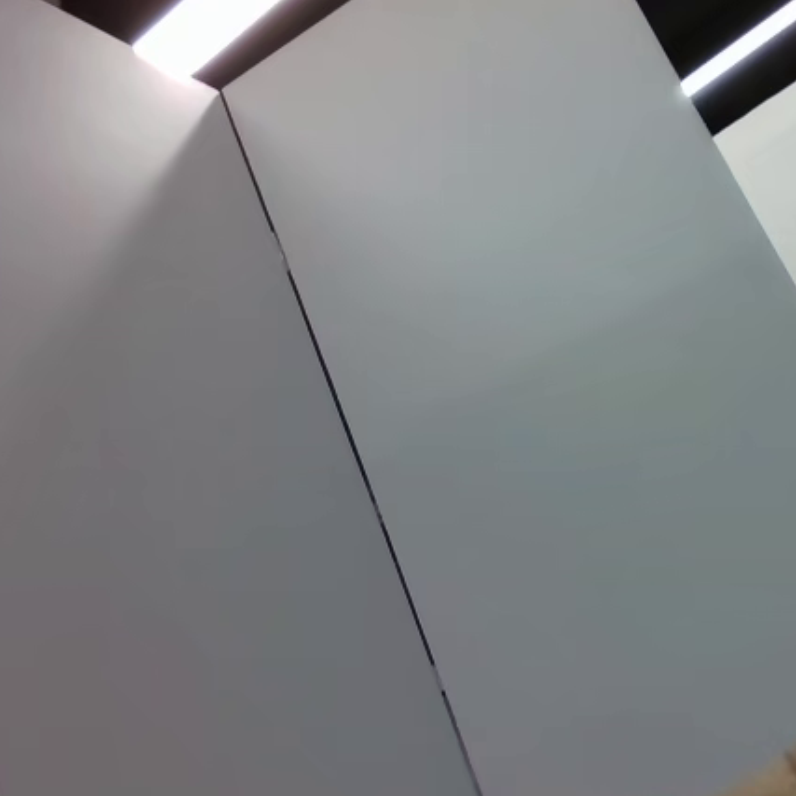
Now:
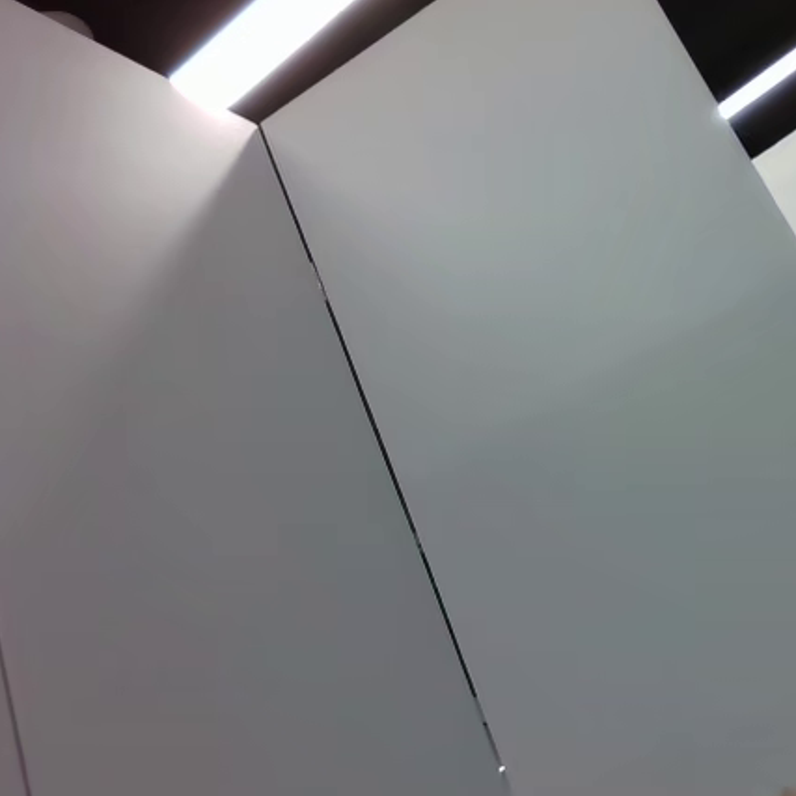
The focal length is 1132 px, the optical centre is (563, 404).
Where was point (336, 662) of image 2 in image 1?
[299, 630]
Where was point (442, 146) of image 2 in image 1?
[406, 115]
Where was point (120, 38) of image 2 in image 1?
[83, 3]
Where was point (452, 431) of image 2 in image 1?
[416, 402]
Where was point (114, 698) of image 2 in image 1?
[75, 666]
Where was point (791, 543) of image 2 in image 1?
[750, 512]
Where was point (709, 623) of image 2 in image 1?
[669, 590]
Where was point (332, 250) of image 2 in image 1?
[296, 220]
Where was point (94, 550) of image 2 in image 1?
[53, 520]
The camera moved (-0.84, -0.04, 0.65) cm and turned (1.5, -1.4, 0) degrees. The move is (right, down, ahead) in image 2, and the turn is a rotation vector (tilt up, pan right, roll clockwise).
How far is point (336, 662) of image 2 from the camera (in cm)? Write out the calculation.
In image 1: (299, 630)
Lens distortion: small
With the camera's turn undone = (299, 630) rotated by (-1.5, 1.4, 0) degrees = (327, 660)
Parallax in x = 327 - 336 = -9 px, too small to triangulate
Estimated depth: about 86.7 cm
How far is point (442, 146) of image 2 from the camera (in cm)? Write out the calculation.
In image 1: (406, 115)
Lens distortion: small
With the camera's turn undone = (406, 115) rotated by (-1.5, 1.4, 0) degrees = (435, 147)
Parallax in x = 435 - 442 = -7 px, too small to triangulate
Estimated depth: about 113.3 cm
